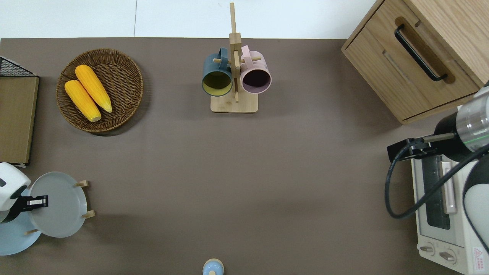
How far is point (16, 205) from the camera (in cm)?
55.1
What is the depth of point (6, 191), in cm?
50.1
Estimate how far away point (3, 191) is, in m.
0.500
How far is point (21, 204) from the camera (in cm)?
56.8
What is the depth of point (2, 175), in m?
0.509
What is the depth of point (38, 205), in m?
0.615
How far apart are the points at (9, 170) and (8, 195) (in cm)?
4.9
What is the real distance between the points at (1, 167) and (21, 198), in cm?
9.5
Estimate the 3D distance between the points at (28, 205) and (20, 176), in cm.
10.9
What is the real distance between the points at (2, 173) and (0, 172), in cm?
0.5
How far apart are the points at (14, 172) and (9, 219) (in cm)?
11.3
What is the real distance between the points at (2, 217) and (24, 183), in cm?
7.3
